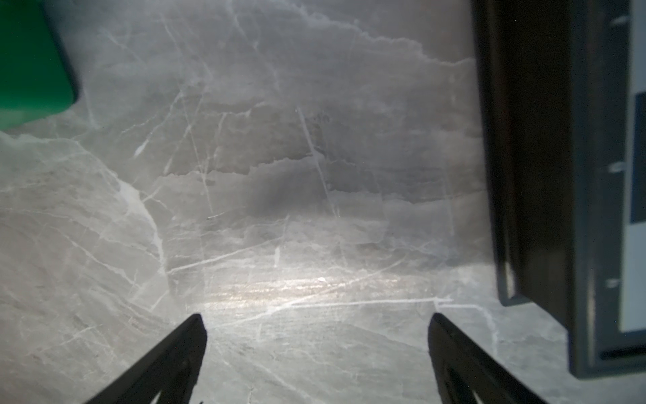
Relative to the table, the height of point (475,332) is 0.0cm.
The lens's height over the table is 10.9cm.
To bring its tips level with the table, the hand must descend 2.9cm.
